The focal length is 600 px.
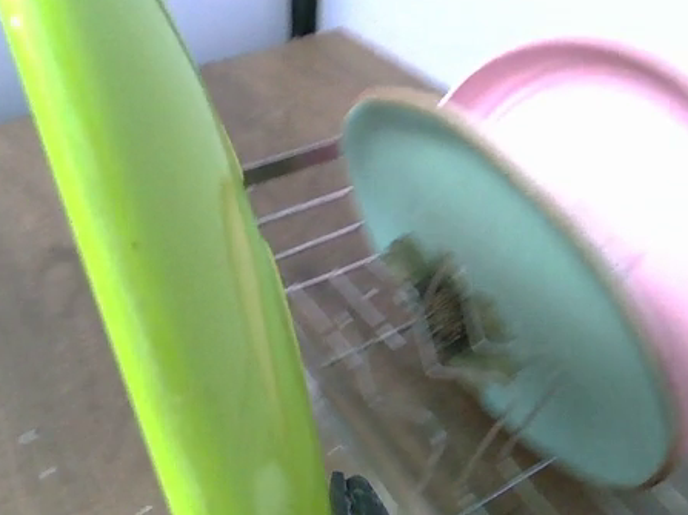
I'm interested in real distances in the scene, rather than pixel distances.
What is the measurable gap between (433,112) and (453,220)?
8.5 cm

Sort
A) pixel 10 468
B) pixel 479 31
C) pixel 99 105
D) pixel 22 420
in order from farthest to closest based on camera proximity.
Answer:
1. pixel 479 31
2. pixel 22 420
3. pixel 10 468
4. pixel 99 105

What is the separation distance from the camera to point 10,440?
0.317 m

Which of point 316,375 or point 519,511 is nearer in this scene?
point 519,511

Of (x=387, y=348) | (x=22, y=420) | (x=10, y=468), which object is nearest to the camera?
(x=10, y=468)

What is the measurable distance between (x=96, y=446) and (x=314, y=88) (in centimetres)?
43.8

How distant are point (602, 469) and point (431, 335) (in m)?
0.127

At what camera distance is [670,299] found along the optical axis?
10.55 inches

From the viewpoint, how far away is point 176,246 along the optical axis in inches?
2.07

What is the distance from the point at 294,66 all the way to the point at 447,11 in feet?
0.559

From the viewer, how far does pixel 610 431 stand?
0.250 metres

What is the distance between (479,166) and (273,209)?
27.2 centimetres

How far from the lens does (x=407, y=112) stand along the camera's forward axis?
240 millimetres

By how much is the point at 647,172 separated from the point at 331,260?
229 mm

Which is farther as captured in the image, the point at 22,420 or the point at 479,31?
the point at 479,31

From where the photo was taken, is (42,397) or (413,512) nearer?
(413,512)

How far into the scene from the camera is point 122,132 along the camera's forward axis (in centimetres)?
4.9

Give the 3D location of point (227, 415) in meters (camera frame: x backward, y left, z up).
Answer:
(-0.052, 0.010, -0.014)

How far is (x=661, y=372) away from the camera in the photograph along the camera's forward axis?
0.205m

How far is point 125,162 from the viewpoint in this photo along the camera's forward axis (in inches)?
1.91

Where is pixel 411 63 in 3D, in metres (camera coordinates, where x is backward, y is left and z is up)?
(-0.678, -0.073, 0.211)

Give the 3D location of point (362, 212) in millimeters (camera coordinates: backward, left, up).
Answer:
(-343, -10, 25)

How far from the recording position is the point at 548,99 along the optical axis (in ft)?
0.975
